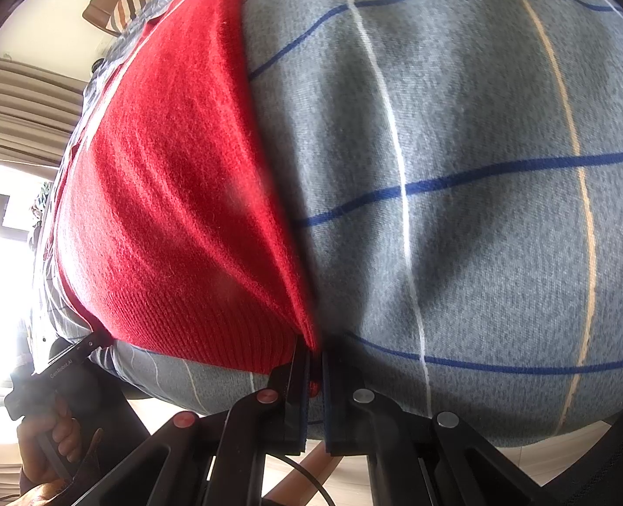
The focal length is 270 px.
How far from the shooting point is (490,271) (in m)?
0.055

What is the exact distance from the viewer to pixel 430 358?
2.81 inches

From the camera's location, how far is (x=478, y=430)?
64mm

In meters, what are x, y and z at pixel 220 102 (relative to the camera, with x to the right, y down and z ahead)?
(-0.031, -0.052, 0.078)

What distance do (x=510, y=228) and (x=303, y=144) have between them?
0.058m

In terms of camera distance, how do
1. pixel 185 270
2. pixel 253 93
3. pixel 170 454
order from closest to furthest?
pixel 170 454, pixel 253 93, pixel 185 270

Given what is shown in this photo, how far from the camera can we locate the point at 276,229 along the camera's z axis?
0.284 ft

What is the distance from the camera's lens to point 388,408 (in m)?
0.064

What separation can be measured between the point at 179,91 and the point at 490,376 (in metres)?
0.149

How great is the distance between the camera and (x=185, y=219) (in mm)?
100

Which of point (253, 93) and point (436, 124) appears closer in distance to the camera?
point (436, 124)

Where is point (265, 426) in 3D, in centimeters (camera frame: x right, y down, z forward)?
(-1.3, 4.7, 6.2)

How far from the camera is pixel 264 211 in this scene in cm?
8.6

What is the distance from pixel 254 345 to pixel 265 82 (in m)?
0.108

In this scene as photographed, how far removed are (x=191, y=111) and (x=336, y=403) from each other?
4.46 inches

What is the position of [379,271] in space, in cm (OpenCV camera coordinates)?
(1.9, 0.5, 7.3)

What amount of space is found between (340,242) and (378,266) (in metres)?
0.013

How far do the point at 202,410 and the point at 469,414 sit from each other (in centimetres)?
15.5

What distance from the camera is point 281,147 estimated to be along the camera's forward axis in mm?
77

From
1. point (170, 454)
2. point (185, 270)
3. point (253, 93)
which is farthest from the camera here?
point (185, 270)

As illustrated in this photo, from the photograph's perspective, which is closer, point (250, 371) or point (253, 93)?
point (253, 93)

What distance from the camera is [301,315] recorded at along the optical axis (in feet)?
0.329
